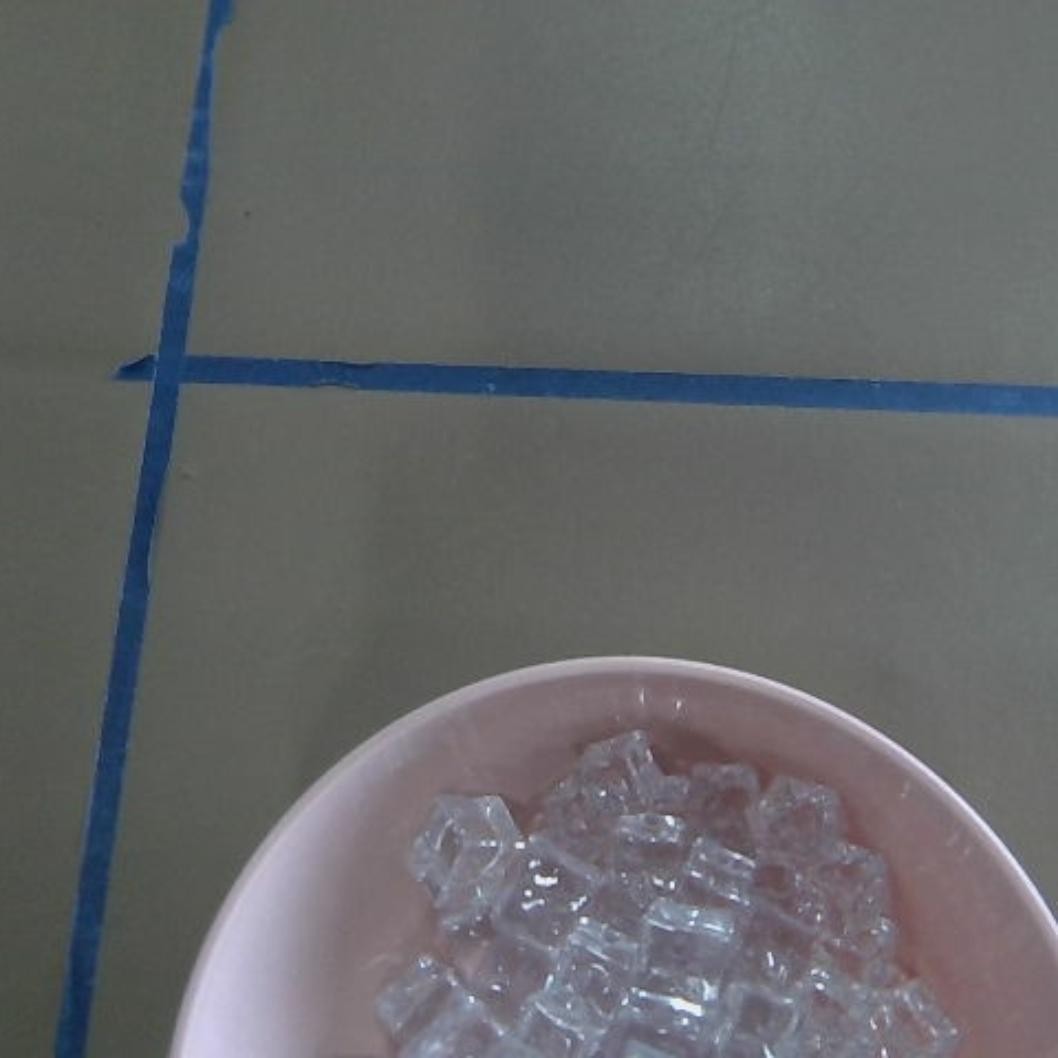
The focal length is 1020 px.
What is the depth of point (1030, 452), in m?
0.33
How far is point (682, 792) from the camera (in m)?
0.28
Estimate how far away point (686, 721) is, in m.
0.27
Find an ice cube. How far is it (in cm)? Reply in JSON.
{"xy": [461, 854], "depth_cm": 28.6}
